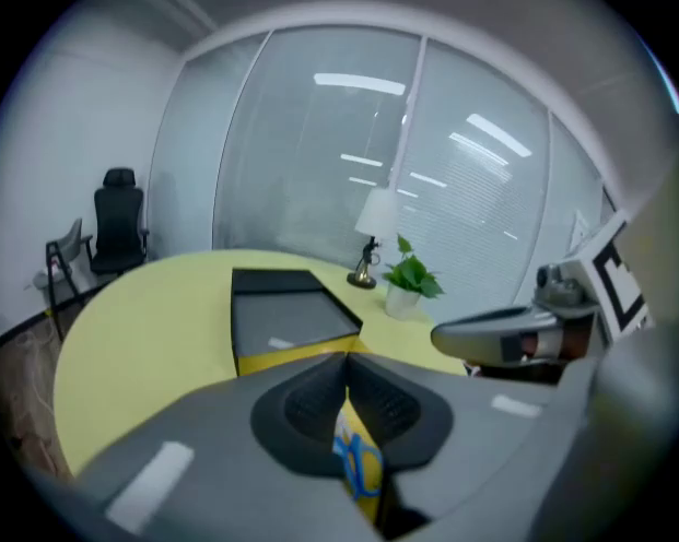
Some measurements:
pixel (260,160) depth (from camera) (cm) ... 81
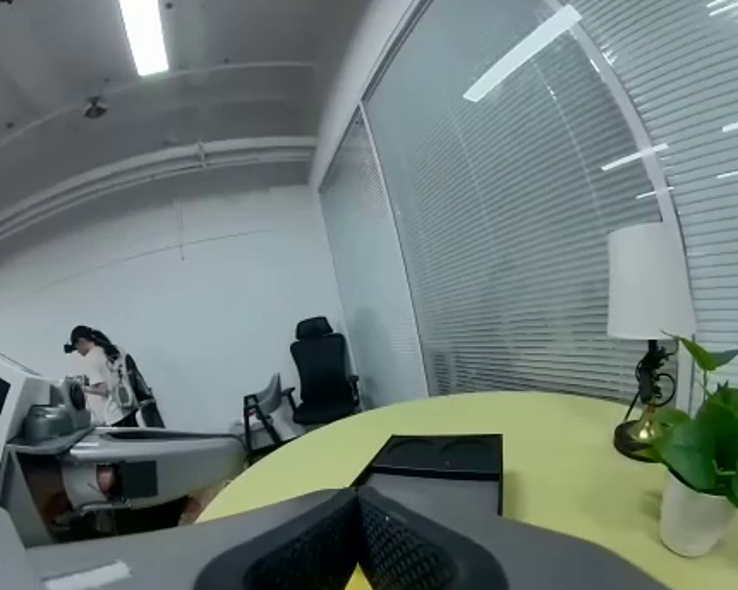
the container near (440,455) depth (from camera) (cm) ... 34
